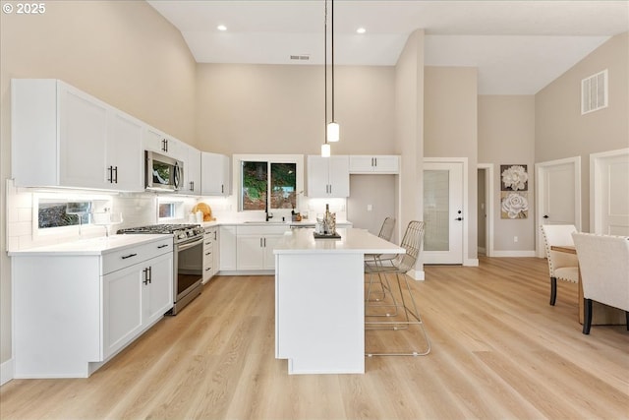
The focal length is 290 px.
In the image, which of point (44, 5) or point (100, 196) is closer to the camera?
point (44, 5)

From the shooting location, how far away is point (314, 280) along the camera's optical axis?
6.75 ft

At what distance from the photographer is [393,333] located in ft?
8.84

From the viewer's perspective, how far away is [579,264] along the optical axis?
2750 mm

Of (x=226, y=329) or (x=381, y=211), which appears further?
(x=381, y=211)

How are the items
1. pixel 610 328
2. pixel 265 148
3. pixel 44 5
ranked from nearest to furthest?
pixel 44 5 < pixel 610 328 < pixel 265 148

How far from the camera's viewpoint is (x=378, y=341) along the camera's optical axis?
8.33 feet

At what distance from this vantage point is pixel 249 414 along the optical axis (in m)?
1.66

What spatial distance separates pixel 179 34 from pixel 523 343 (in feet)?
20.3

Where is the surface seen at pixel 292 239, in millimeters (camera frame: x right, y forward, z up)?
(-199, 2574, -266)

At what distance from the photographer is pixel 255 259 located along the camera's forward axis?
191 inches

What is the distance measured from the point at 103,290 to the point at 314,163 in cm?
384

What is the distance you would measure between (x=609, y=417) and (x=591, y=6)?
545 cm

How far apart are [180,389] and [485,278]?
460 centimetres

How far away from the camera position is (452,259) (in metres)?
5.71

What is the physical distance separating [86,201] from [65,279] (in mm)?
1038

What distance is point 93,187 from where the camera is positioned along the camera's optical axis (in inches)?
92.8

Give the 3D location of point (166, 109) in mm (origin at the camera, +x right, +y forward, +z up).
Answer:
(-2245, 4336, 1521)

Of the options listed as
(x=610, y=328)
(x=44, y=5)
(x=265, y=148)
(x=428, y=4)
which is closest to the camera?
(x=44, y=5)

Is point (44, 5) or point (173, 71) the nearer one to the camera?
point (44, 5)

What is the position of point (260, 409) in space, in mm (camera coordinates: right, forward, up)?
(-318, 1696, -1184)

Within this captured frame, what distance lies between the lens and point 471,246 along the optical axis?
5758 mm

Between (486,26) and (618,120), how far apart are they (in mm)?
2763
